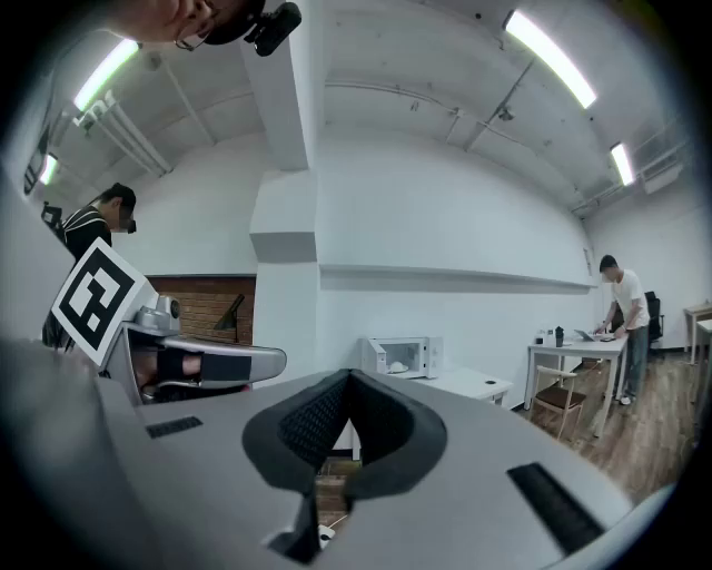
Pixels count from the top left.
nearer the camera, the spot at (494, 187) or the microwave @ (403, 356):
The microwave @ (403, 356).
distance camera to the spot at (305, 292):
102.1 centimeters.
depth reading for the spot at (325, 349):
114.6 centimeters.
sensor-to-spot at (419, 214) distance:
123.3 centimeters.
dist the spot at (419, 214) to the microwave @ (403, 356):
108.7 centimeters.
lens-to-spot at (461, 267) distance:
117.1 centimeters.
